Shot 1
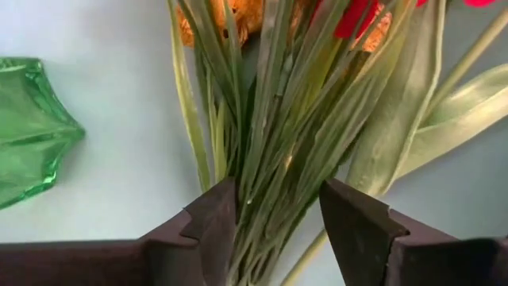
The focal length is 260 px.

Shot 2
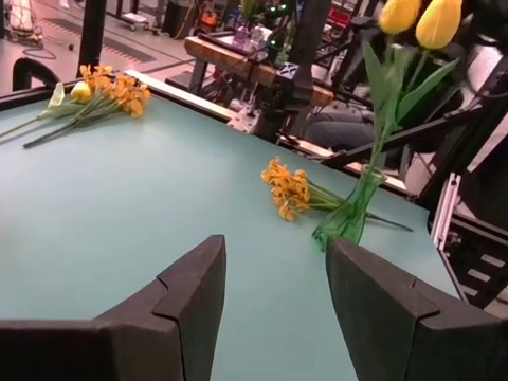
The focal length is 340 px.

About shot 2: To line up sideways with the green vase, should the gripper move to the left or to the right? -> right
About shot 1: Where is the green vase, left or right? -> left
